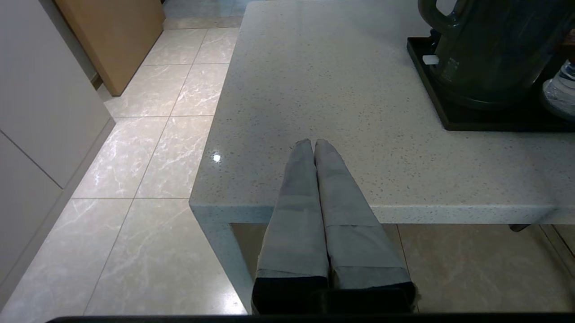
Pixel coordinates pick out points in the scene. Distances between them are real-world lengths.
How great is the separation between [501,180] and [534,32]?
0.178 meters

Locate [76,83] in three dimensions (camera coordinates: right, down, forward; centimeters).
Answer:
(-104.6, -40.7, 145.5)

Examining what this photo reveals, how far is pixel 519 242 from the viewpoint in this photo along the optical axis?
3.663ft

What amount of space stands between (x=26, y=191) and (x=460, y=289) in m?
1.692

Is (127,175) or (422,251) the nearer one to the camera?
(422,251)

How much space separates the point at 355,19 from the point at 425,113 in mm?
318

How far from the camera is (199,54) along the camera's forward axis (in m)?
2.315

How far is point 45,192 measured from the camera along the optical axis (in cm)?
125.3

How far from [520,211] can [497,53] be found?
0.198m

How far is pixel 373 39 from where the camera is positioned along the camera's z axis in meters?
0.578

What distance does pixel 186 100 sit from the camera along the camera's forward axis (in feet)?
6.210

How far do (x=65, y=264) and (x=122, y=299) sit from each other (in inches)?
12.28

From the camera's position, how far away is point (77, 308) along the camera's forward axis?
105.7 cm

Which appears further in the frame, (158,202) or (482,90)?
(158,202)

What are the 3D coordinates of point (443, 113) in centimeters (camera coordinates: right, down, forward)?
(22.0, -7.2, 40.9)

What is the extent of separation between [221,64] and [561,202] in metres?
2.167

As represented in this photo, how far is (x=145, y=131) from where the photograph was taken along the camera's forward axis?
5.566 feet

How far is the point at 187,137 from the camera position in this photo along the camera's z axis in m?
1.650

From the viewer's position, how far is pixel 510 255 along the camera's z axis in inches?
42.75

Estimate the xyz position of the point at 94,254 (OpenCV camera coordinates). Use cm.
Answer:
(-78.5, 36.7, 119.2)

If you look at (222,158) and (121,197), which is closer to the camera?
(222,158)

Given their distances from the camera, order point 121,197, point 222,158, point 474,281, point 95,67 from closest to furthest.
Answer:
point 222,158
point 474,281
point 121,197
point 95,67

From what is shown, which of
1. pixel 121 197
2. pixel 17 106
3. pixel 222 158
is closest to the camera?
pixel 222 158
